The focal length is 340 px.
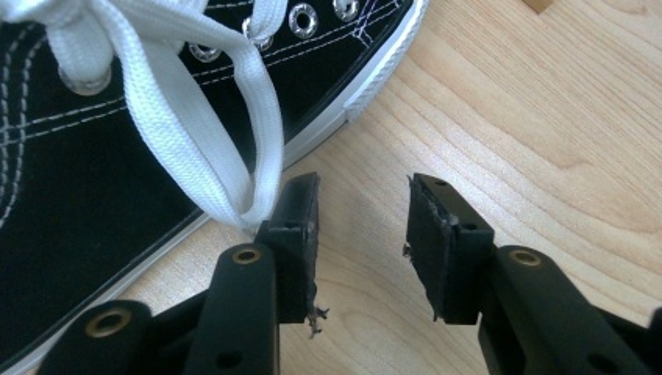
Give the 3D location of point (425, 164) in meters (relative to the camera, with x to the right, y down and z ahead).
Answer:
(0.043, -0.010, 0.155)

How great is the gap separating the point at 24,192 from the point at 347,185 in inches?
4.52

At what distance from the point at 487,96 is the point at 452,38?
0.033m

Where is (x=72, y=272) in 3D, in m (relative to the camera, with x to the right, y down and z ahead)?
(-0.078, 0.026, 0.102)

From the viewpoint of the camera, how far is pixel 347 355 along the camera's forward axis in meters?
0.138

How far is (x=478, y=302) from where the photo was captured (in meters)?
0.078

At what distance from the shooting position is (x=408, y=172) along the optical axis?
0.503 feet

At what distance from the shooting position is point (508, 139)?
163mm

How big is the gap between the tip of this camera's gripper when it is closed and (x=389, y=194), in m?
0.042

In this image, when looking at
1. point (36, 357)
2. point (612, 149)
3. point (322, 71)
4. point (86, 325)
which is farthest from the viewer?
point (612, 149)

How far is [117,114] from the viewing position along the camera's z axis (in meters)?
0.113

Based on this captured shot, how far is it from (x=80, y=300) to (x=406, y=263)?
0.389ft

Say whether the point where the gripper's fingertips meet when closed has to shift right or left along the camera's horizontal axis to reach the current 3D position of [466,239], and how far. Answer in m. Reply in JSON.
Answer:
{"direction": "right", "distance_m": 0.020}

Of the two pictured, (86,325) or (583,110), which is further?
(583,110)

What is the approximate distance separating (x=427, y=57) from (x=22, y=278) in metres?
0.187

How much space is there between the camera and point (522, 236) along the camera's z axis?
0.515 feet

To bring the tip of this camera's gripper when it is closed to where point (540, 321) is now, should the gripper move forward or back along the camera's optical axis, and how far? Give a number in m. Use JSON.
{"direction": "back", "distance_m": 0.059}

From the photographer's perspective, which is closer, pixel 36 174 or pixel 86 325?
pixel 86 325

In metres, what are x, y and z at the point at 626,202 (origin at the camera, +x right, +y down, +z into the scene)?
(0.148, 0.008, 0.168)

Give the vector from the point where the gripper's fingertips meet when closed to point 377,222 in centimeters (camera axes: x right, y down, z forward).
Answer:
(1.1, 0.9, 3.6)

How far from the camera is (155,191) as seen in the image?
0.125 metres

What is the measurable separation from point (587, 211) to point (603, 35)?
9.6 centimetres

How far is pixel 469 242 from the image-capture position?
0.240 feet

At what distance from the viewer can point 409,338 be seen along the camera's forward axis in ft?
0.469

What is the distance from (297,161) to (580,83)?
0.496 feet

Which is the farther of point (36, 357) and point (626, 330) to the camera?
point (36, 357)

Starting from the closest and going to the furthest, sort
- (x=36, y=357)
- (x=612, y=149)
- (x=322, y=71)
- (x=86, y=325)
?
(x=86, y=325) < (x=36, y=357) < (x=322, y=71) < (x=612, y=149)
